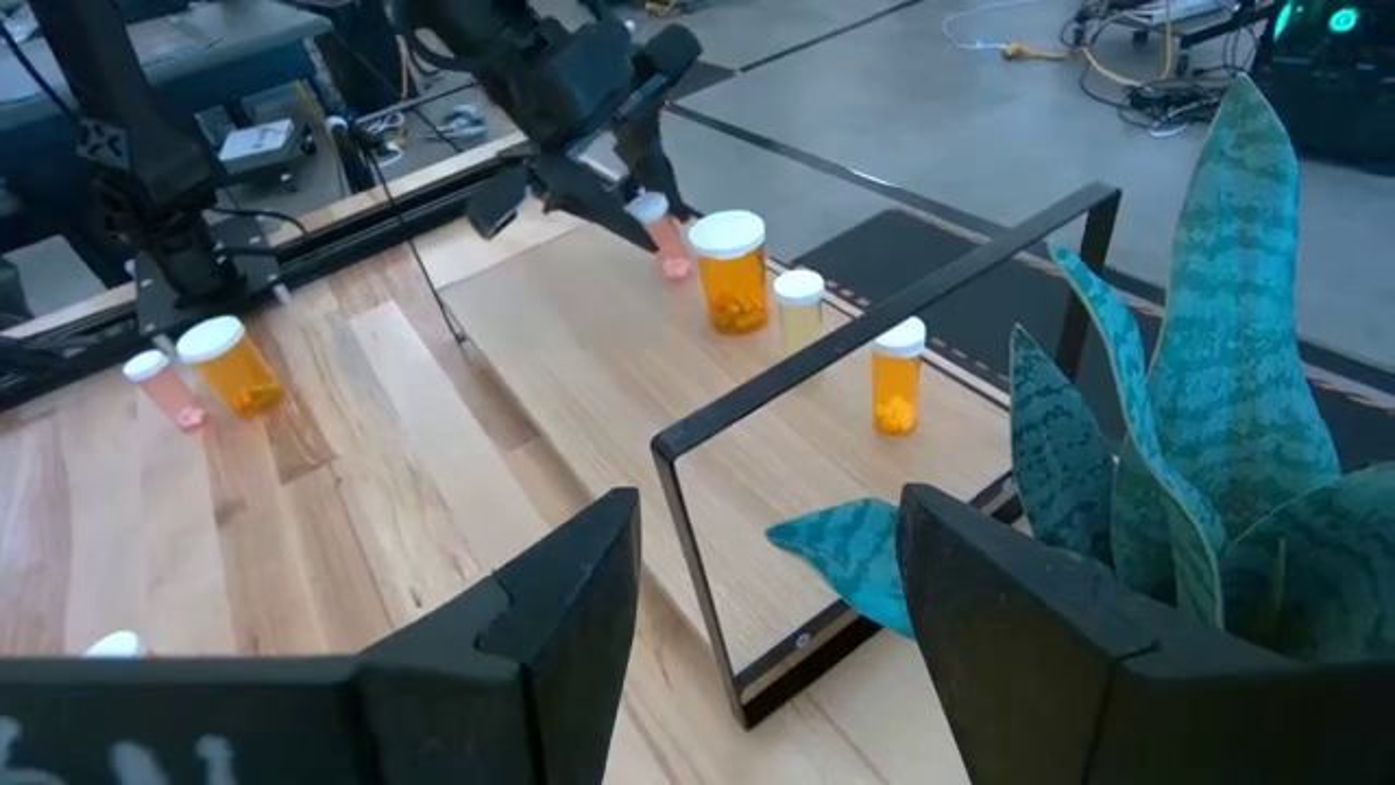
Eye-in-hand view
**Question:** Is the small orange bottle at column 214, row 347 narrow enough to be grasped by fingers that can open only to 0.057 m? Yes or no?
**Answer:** Yes.

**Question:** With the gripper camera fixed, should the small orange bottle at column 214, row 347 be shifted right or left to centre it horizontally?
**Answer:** Right.

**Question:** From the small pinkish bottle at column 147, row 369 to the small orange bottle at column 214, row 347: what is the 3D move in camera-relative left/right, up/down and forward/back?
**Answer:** Right by 0.052 m, up by 0.016 m, back by 0.003 m.

